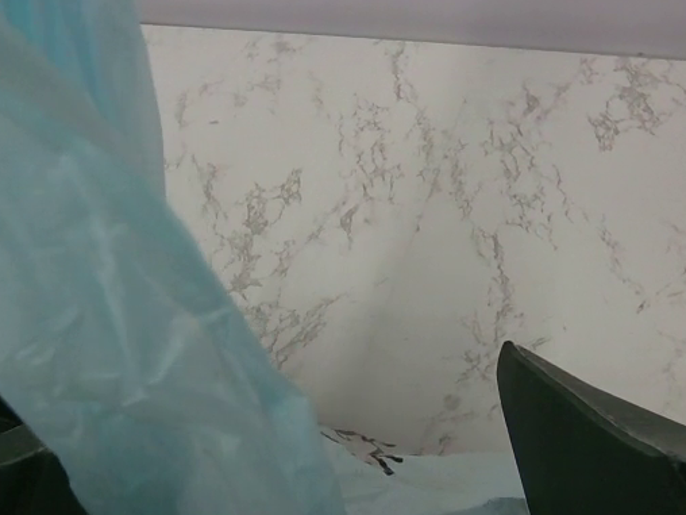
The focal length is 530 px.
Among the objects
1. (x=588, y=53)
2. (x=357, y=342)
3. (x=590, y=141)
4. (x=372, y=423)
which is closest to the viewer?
(x=372, y=423)

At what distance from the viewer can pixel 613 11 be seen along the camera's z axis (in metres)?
0.556

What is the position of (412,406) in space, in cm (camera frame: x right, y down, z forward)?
(5.7, 12.1, 42.1)

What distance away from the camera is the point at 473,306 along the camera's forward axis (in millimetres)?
455

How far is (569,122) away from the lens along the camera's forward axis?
53.9 centimetres

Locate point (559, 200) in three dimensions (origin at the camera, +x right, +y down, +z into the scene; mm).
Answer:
(203, -53, 492)

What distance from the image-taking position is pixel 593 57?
1.898 ft

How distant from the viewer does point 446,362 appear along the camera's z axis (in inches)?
17.10

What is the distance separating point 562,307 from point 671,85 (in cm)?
28.1

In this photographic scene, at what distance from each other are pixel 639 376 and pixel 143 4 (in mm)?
822

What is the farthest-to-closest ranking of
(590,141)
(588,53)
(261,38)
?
(261,38) → (588,53) → (590,141)

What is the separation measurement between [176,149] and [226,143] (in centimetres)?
6.6

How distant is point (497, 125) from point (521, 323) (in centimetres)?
23.0

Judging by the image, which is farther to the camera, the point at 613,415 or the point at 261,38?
the point at 261,38

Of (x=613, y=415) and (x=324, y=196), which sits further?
(x=324, y=196)

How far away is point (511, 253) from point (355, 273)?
14.4 cm

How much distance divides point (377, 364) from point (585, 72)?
0.391 m

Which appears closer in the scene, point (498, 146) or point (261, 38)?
point (498, 146)

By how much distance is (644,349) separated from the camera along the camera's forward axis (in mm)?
402

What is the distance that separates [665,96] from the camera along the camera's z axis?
0.528 metres

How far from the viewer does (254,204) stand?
578 mm

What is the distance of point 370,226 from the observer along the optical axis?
0.527m

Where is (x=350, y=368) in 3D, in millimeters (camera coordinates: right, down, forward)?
(7, 96, 452)
